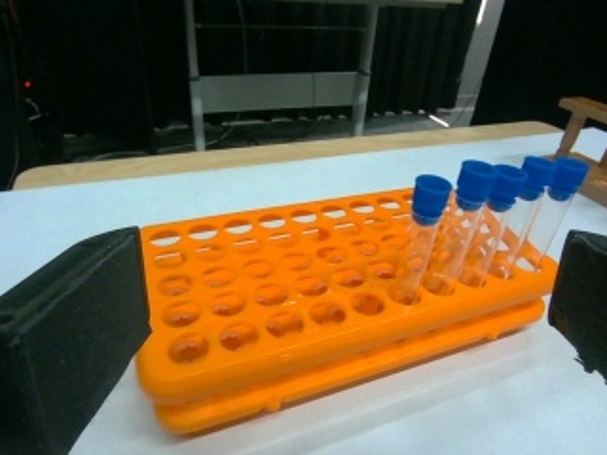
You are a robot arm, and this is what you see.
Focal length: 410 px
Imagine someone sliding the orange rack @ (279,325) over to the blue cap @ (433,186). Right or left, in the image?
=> right
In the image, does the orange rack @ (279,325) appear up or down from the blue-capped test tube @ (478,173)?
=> down
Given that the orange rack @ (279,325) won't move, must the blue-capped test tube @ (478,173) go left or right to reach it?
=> left
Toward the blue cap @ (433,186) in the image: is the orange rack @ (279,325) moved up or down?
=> up
